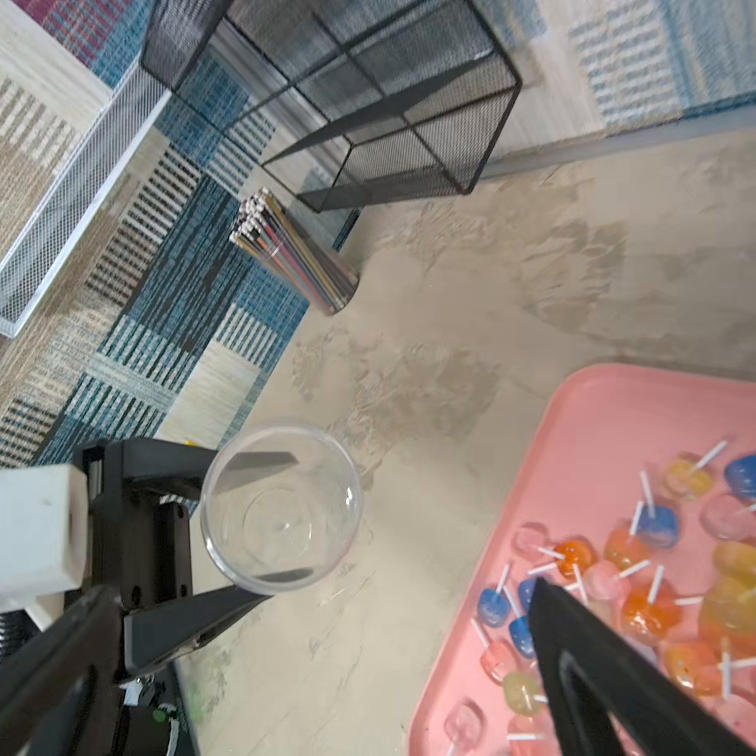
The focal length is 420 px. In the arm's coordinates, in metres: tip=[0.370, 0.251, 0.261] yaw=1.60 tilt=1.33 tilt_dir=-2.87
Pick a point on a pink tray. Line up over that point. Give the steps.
Pink tray: at (647, 414)
Spot straight below the gripper: (662, 733)
Gap right in the image: about 0.068 m, after correcting for the viewing angle (in raw pixels, the point is left of the landing spot)
Gap up in the image: about 0.154 m
Image right, in the arm's axes = (cos(yaw), sin(yaw)) = (cos(1.60), sin(1.60)) = (-0.029, 1.000)
Image up, in the arm's axes = (-sin(yaw), cos(yaw)) = (-1.000, -0.029)
Move = gap right * image right + gap up * image up = 0.068 * (-0.029, 1.000) + 0.154 * (-1.000, -0.029) = (-0.156, 0.064) m
Target = tip + move = (0.370, 0.251) + (-0.156, 0.064) = (0.214, 0.315) m
Distance to move = sqrt((-0.156)^2 + 0.064^2) = 0.169 m
Lined up before the move (within 0.02 m)? 0.169 >= 0.02, so no
